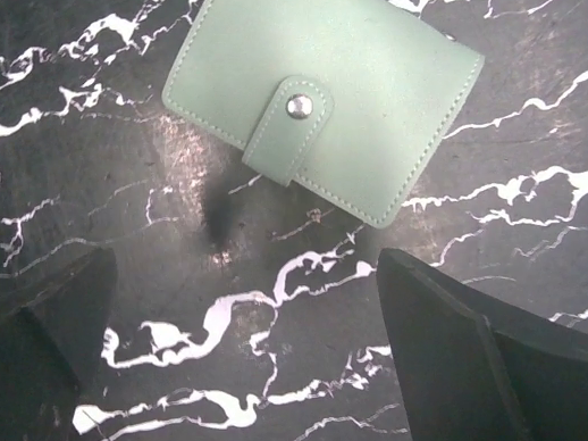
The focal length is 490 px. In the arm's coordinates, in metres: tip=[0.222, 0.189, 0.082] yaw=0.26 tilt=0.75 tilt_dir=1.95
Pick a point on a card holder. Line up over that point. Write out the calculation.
Card holder: pixel (316, 75)
Spot straight below the gripper: (262, 217)
Error right in the picture: about 0.023 m
Error up in the picture: about 0.058 m
Picture right, in the arm's axes = (cos(yaw), sin(yaw)) = (cos(0.26), sin(0.26)) = (0.966, 0.257)
Picture up, in the arm's axes = (-sin(yaw), cos(yaw)) = (-0.257, 0.966)
Move = error right * picture right + error up * picture up = 0.023 * (0.966, 0.257) + 0.058 * (-0.257, 0.966) = (0.007, 0.062) m
Target = tip + move = (0.222, 0.189) + (0.007, 0.062) = (0.229, 0.251) m
Distance to move = sqrt(0.007^2 + 0.062^2) = 0.062 m
Lined up to begin with (within 0.02 m)? 0.062 >= 0.02, so no
